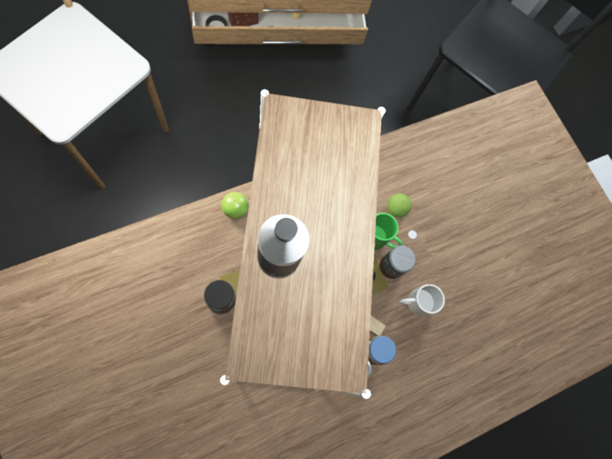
I'm wondering how far the spot at pixel (375, 276) is from the spot at pixel (530, 216). I need it in feet. Roughly is fine. Number only.
=> 2
How far from the camera would you say the jar located at (381, 350) is in feet? Roughly is fine. Number only.
=> 4
Work out how far the mug located at (426, 300) is from the camera's viewpoint. I need it in feet. Roughly is fine. Number only.
=> 4
depth of the spot at pixel (416, 235)
I need it in feet. Roughly is fine. Number only.
=> 5
Tell me the distance from the viewpoint to the spot at pixel (60, 394). I need it in feet. Roughly is fine. Number only.
=> 4
